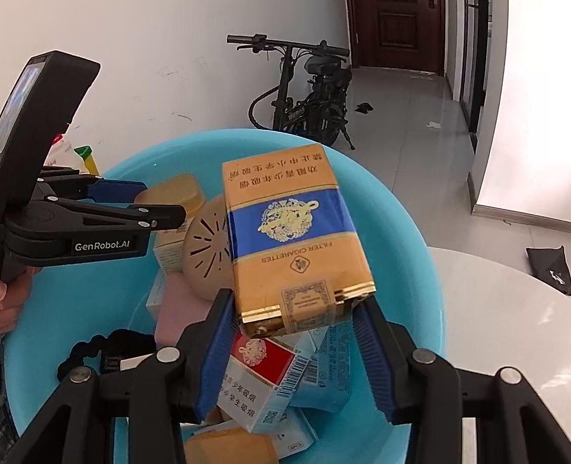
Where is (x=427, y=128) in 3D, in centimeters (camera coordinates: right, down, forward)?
(110.9, -79.9, 212.2)

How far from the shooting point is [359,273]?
109mm

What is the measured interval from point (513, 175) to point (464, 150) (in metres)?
0.783

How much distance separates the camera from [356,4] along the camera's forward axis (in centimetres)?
293.6

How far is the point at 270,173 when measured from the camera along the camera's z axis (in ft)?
0.465

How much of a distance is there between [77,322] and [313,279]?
0.763 ft

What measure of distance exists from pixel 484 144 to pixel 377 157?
0.768m

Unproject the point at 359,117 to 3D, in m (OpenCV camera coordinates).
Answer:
(0.613, -0.948, 2.372)

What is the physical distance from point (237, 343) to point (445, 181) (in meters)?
1.768

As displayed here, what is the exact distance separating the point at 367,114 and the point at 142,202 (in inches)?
98.94

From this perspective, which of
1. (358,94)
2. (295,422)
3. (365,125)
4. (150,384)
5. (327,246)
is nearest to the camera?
(150,384)

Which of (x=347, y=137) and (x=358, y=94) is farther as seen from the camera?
(x=358, y=94)

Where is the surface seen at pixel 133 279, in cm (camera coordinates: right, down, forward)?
(-15.3, 4.9, 28.0)

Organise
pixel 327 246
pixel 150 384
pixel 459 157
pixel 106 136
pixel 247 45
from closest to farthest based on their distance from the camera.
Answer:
pixel 150 384 → pixel 327 246 → pixel 106 136 → pixel 247 45 → pixel 459 157

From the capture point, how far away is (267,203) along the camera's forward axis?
0.132 m

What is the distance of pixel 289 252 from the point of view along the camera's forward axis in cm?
11.7

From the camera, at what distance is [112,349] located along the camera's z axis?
219mm

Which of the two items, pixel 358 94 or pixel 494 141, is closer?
pixel 494 141

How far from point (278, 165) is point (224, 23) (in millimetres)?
1495

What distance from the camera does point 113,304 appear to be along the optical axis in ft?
0.848

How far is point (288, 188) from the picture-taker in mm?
134

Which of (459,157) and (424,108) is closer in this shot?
(459,157)

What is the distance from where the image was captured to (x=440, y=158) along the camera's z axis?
5.889 feet
